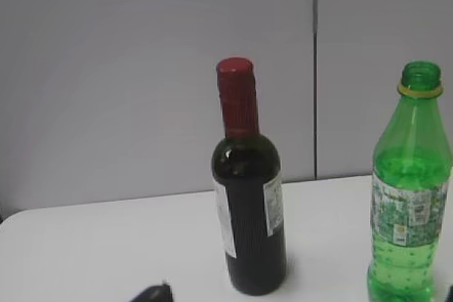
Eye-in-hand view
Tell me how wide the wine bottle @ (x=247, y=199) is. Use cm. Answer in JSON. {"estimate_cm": 5.6}
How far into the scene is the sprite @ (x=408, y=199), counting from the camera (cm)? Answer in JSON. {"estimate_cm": 36.3}
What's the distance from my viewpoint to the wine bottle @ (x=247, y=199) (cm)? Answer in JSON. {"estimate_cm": 41.6}
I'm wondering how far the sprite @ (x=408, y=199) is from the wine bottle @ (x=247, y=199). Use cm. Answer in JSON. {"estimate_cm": 13.2}
